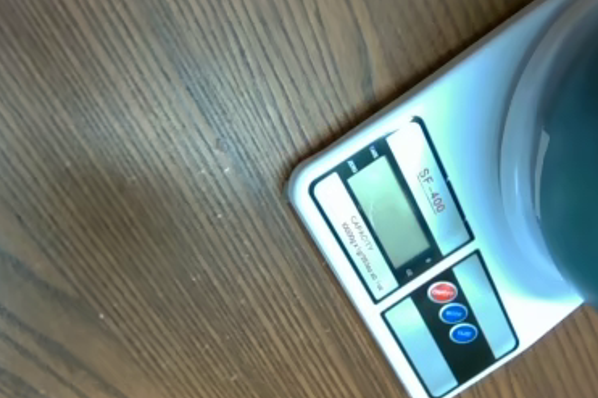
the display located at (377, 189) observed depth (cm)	22
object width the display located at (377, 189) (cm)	2
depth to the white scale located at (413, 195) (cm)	23
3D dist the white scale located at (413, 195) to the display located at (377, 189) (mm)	17
